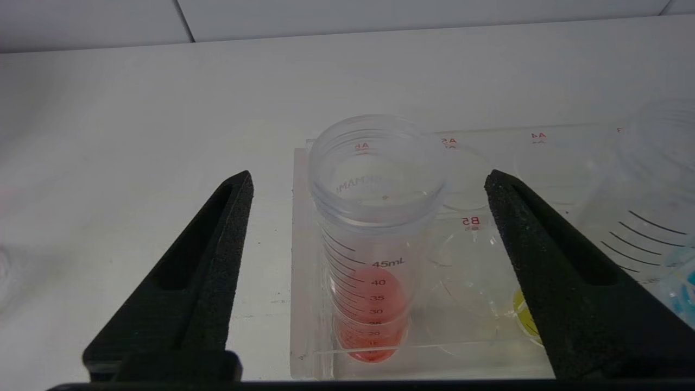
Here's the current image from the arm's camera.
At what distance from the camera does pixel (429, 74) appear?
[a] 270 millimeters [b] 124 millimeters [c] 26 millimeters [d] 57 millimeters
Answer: [a] 270 millimeters
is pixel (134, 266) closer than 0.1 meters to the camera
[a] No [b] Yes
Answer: [a] No
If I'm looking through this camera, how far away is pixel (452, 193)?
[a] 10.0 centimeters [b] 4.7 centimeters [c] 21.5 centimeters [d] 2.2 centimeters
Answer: [c] 21.5 centimeters
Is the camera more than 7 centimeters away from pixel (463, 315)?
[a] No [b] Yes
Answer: [b] Yes
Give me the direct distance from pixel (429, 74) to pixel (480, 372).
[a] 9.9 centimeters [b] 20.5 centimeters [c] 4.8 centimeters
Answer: [b] 20.5 centimeters
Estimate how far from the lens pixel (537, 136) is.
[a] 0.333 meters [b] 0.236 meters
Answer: [b] 0.236 meters
